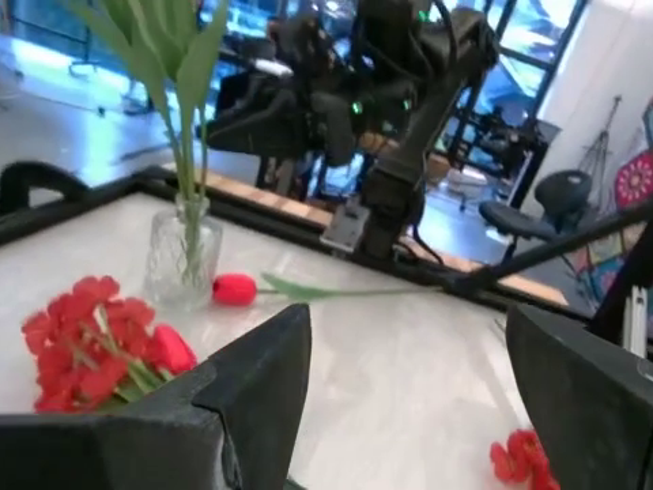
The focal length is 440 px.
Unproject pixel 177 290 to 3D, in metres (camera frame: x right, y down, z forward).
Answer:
(-0.138, 0.043, 0.427)

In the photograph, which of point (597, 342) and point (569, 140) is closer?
point (597, 342)

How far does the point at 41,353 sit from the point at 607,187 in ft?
13.300

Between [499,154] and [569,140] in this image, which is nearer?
[499,154]

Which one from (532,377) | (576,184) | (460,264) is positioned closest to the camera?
(532,377)

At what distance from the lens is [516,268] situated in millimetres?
607

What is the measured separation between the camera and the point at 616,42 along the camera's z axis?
3.407 metres

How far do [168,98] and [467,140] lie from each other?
2078 mm

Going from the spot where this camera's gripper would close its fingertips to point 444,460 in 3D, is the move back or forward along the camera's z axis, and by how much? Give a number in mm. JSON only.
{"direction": "forward", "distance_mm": 242}

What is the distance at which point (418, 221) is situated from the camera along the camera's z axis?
2.072 feet

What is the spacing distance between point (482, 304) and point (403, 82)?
36.2 centimetres

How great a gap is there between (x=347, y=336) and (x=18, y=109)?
13.127 ft

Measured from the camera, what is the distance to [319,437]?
1.122 ft

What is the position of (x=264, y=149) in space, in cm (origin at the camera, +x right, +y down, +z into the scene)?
(-5.2, -8.1, 38.1)

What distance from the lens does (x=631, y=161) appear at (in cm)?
307.5

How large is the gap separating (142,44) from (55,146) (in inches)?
127.85

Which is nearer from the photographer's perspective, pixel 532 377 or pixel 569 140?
pixel 532 377

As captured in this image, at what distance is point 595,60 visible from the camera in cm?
349.6

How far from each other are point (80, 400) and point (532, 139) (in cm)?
216.3

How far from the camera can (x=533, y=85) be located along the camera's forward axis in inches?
147.58

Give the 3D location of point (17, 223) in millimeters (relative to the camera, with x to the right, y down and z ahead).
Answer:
(-316, -22, 481)

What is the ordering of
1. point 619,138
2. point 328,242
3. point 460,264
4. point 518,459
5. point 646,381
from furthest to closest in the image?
1. point 619,138
2. point 460,264
3. point 328,242
4. point 518,459
5. point 646,381

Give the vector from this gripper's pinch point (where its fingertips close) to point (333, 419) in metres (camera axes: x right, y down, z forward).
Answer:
(-0.014, 0.124, 0.254)

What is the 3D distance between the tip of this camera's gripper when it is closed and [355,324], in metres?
0.401

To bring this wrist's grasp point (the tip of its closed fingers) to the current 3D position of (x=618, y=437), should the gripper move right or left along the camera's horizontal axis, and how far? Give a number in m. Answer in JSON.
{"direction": "right", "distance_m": 0.023}

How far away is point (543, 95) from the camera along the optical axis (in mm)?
3707

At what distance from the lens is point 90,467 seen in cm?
3.8
